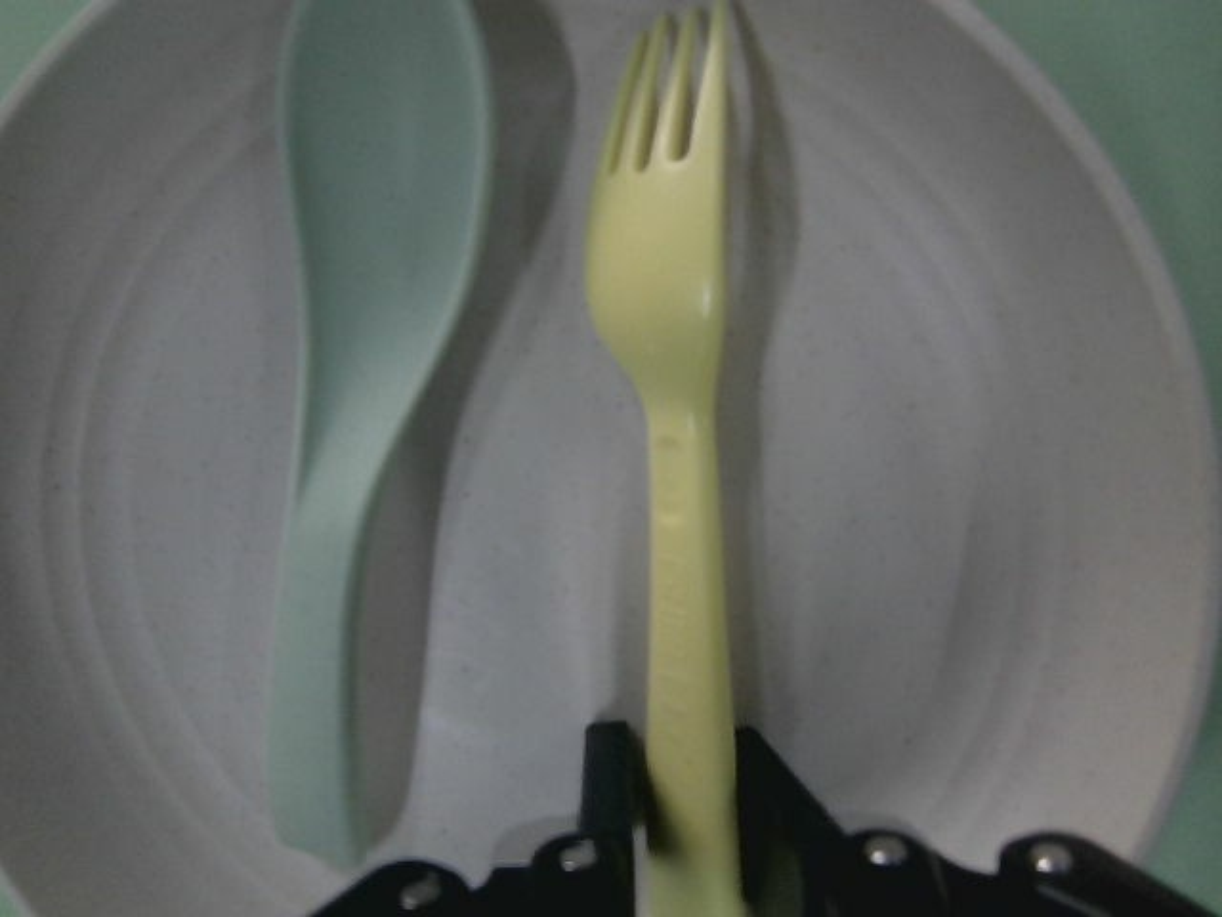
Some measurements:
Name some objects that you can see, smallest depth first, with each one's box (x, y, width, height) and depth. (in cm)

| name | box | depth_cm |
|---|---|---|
| white plate | [0, 0, 1220, 917] | 13.9 |
| light green spoon | [267, 0, 226, 865] | 14.2 |

